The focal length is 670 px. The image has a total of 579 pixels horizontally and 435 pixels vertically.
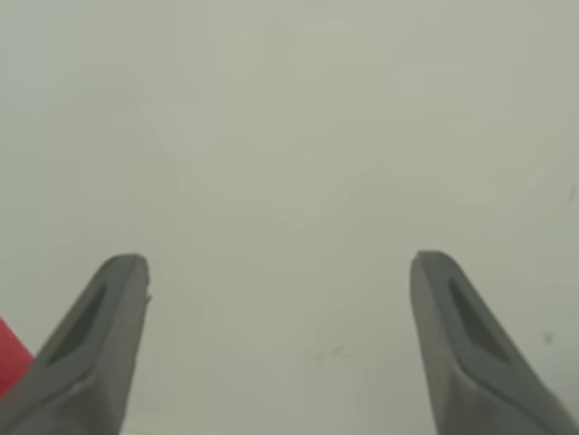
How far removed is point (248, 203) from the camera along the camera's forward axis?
1.865ft

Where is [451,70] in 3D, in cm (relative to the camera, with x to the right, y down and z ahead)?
(12.0, -10.8, 48.8)

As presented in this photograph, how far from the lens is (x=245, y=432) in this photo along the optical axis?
0.662 meters

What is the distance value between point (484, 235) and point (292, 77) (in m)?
0.198

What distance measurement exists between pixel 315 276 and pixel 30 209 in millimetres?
280

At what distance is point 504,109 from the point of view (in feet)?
1.599

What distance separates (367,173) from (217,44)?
0.156m

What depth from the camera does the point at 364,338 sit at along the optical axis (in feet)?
1.923

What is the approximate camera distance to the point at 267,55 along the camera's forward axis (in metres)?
0.519

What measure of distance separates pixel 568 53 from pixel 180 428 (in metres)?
0.509

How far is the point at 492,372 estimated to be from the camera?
0.083 meters

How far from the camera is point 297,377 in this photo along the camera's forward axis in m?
0.619

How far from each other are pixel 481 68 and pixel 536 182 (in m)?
0.096

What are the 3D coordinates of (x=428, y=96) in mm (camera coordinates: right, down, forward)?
(105, -91, 498)

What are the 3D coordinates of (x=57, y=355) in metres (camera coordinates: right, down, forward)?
(-0.032, 0.019, 0.090)

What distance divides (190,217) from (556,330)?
329 mm

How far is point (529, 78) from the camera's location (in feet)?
1.558

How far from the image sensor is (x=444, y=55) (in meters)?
0.485
